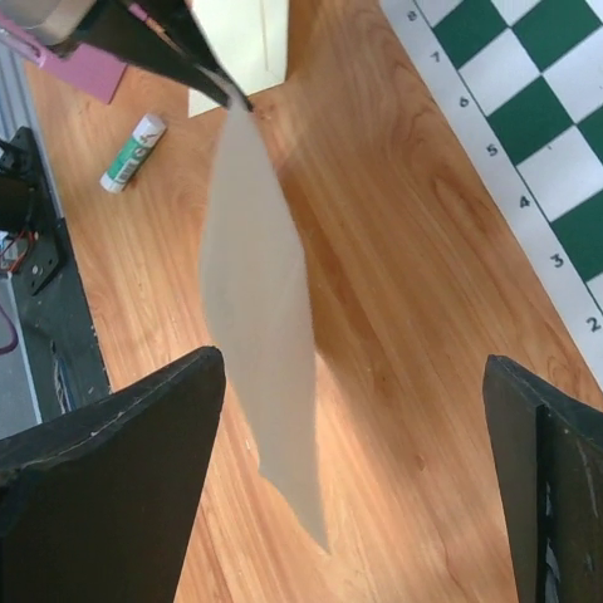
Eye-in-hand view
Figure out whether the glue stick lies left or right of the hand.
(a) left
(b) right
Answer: a
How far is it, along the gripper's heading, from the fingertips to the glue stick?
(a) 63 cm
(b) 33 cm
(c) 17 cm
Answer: b
